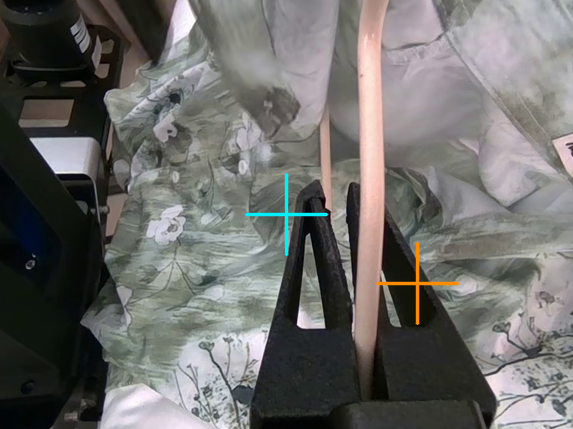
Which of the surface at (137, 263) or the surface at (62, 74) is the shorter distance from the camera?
Comparing the surface at (137, 263) and the surface at (62, 74), the smaller distance from the camera belongs to the surface at (137, 263).

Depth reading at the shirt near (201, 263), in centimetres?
From where the picture was taken, the shirt near (201, 263) is about 37.9 cm away.

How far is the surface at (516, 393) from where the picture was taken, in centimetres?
Along the camera's viewing axis, the surface at (516, 393) is 25.0 cm out.

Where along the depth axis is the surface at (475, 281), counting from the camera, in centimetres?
The distance between the lens and the surface at (475, 281) is 28.6 cm.

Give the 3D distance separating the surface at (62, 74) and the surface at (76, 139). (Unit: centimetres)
The surface at (62, 74) and the surface at (76, 139) are 11.9 cm apart.

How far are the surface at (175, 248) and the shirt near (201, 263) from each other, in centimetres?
distance from the surface at (175, 248) to the shirt near (201, 263) is roughly 3.6 cm

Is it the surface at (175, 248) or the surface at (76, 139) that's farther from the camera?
Of the surface at (175, 248) and the surface at (76, 139), the one sitting further away is the surface at (76, 139).

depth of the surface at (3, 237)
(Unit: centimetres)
The camera is separated from the surface at (3, 237) by 41.3 cm.

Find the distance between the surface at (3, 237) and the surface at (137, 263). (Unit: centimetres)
The surface at (3, 237) and the surface at (137, 263) are 13.4 cm apart.

